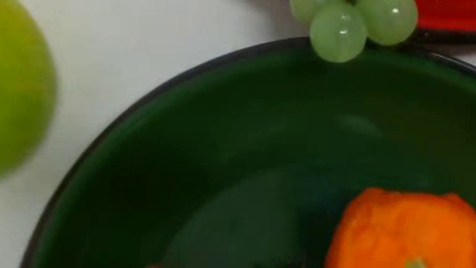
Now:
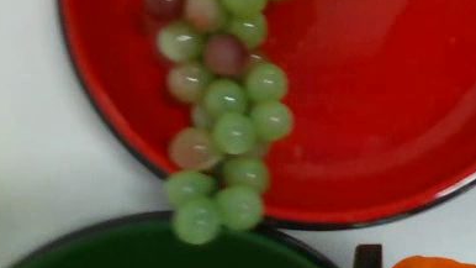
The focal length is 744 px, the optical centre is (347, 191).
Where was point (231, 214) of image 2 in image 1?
[379, 21]
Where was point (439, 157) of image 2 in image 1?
out of view
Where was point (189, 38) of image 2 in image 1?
out of view
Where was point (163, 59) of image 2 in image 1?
out of view
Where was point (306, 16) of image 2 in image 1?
out of view
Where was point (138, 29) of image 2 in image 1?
out of view
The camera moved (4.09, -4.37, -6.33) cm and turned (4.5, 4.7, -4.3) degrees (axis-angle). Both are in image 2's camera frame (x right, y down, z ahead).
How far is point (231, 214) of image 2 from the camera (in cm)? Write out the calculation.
In image 1: (379, 21)
Lens distortion: small
Without the rotation = (379, 21) rotated by (-4.5, -4.7, 4.3) degrees = (328, 82)
Parallax in y = 82 - 214 = -132 px
Pixels from centre = 82 - 191 = -109 px
Depth = (focal length × move down - pixels from centre × move ahead) / parallax = (744 × (-4.37) - (-109) × (-6.33)) / (-132) = (-3251.28 - 689.97) / (-132) = -3941.25 / (-132) = 29.9 cm
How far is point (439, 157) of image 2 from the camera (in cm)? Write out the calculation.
In image 1: out of view, so can't triangulate
Estimated depth ≈ 33.9 cm
